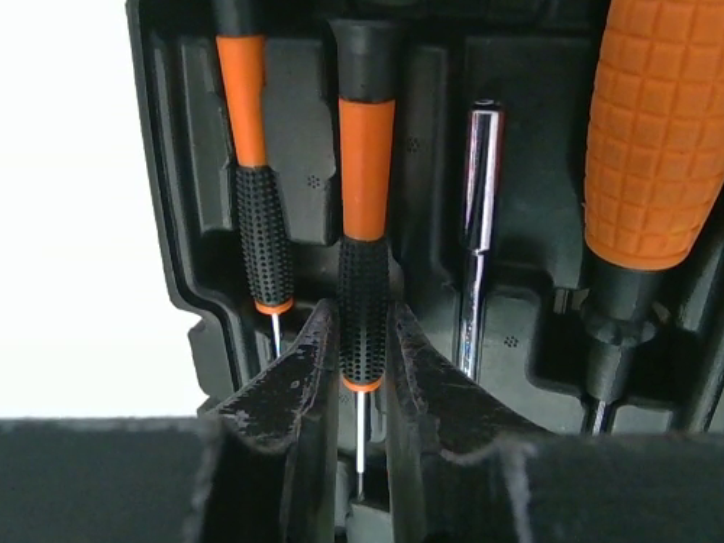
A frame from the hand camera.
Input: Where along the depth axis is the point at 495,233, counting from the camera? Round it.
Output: 13cm
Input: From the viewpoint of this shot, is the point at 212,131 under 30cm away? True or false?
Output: True
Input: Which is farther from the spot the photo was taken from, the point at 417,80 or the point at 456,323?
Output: The point at 456,323
